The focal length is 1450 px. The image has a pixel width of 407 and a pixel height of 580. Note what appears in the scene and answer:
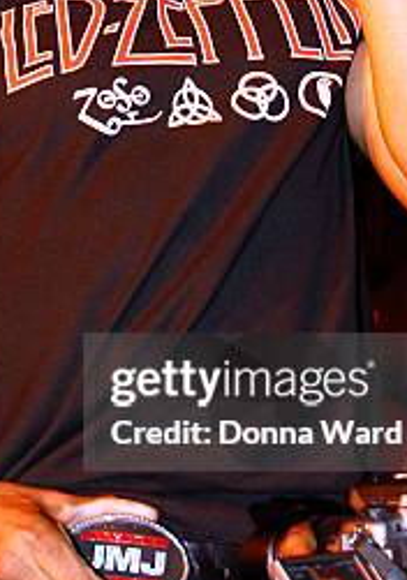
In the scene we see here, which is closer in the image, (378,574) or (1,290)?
(378,574)

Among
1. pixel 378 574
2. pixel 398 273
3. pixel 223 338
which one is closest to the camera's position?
pixel 378 574

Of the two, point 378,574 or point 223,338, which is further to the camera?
point 223,338

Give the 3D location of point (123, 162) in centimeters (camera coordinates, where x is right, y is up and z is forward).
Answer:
(-7, 11, 124)

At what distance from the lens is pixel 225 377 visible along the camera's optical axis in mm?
1209

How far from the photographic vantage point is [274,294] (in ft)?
4.02

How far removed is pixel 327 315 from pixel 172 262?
0.14 meters

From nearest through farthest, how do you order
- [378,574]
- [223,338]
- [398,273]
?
[378,574] → [223,338] → [398,273]

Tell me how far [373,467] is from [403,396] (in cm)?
192

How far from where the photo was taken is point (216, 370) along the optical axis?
1205 millimetres

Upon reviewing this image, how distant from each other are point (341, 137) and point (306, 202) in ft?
0.28

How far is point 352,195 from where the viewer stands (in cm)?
131

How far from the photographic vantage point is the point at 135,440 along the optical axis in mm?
1172

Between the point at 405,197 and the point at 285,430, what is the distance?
233 mm

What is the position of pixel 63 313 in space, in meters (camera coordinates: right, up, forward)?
(-0.12, -0.02, 1.20)

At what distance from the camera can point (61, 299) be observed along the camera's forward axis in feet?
3.95

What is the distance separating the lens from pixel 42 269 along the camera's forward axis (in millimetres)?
1213

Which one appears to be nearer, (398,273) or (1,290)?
(1,290)

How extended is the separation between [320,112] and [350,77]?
0.06 meters

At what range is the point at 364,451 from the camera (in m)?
1.33

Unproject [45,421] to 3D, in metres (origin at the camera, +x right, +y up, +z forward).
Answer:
(-0.13, -0.11, 1.19)

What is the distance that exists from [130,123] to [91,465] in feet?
0.98

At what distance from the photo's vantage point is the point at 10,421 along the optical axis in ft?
3.92
